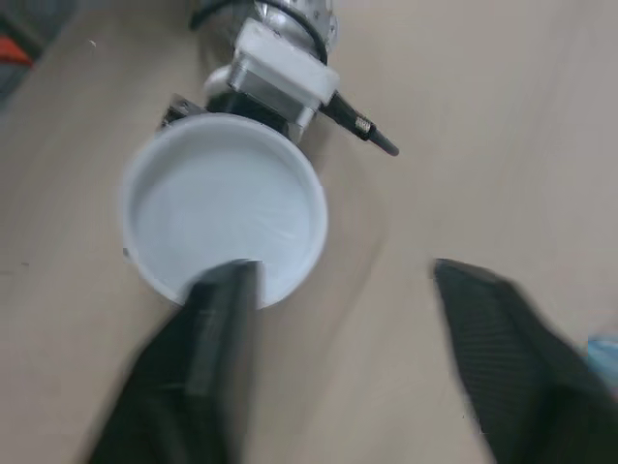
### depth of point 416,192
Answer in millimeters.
Estimated at 319 millimeters.

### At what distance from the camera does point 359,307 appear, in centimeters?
Its depth is about 29.2 centimeters.

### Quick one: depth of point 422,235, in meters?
Estimated at 0.319 meters.

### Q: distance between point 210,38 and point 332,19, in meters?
My estimate is 0.085 meters.

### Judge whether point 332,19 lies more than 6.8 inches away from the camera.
Yes.

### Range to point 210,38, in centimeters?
Estimated at 26.1 centimeters.

